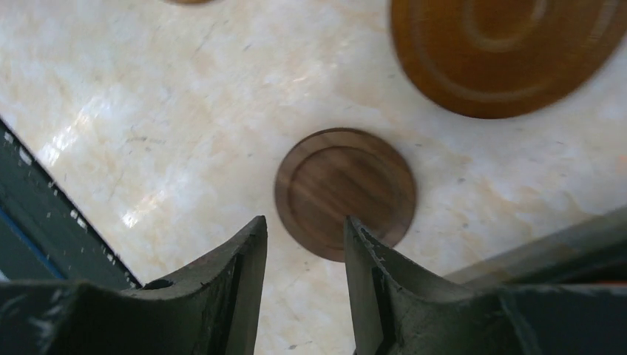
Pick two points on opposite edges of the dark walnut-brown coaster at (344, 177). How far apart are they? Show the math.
True size ≈ 8.8 cm
Edges: (278, 212), (410, 172)
Size in the image = √((410 - 278)² + (212 - 172)²) = 138 px
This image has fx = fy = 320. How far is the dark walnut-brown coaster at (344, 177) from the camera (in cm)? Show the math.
Depth = focal length · true size / size in the image = 320 · 8.8 / 138 = 20.4 cm
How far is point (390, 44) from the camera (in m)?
0.174
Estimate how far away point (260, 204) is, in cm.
22.2
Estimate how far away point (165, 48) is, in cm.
20.3
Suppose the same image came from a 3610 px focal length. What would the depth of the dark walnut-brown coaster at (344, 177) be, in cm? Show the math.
Depth = focal length · true size / size in the image = 3610 · 8.8 / 138 = 230.2 cm
